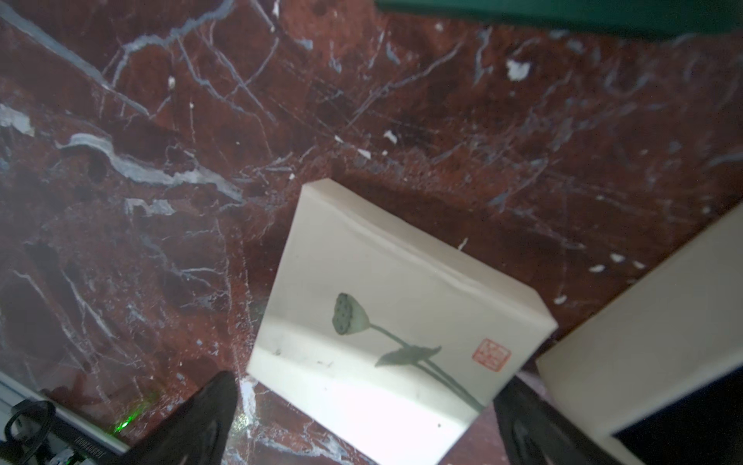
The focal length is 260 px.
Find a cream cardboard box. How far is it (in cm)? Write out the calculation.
Location: (398, 333)
Edges: (275, 279), (493, 396)
Size in the image = √((493 − 275)² + (396 − 279)²) = 247 px
Real size ≈ 8.6 cm
Distance = focal length × real size ÷ size in the image = 260 × 8.6 ÷ 247 = 9.1 cm
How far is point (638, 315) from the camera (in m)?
0.08
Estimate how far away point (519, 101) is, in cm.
8.1
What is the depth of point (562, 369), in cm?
8.8
